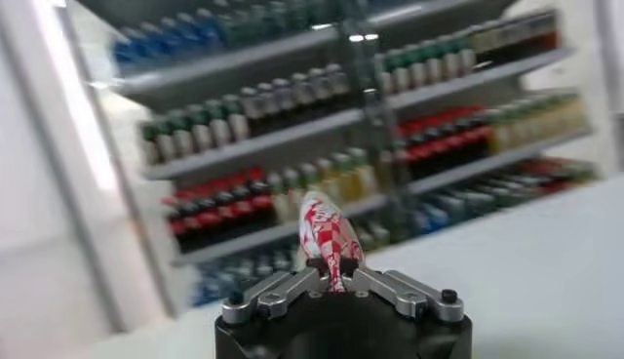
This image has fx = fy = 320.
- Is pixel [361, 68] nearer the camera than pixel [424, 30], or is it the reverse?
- pixel [361, 68]
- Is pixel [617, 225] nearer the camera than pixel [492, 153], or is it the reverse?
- pixel [617, 225]
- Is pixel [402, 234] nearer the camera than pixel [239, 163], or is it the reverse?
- pixel [402, 234]
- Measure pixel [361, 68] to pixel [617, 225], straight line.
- ~0.88 m
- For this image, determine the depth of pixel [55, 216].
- ~1.74 m
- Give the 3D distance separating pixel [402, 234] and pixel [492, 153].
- ~0.55 m
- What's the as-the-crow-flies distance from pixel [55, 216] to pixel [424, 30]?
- ~2.15 m
